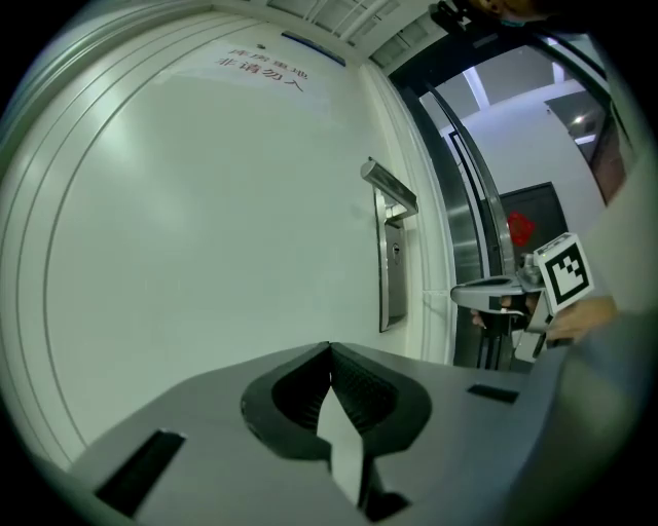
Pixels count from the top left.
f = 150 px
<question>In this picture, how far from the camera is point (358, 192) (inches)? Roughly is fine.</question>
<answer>about 10 in</answer>
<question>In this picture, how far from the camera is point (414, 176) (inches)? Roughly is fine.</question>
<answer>about 13 in</answer>
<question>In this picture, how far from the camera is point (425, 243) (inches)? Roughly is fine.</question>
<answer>about 11 in</answer>
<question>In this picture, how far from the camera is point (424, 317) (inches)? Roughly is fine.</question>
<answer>about 10 in</answer>
